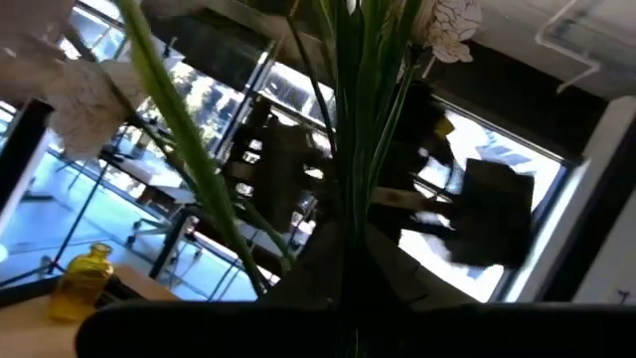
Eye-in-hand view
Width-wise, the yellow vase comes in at 65 mm.
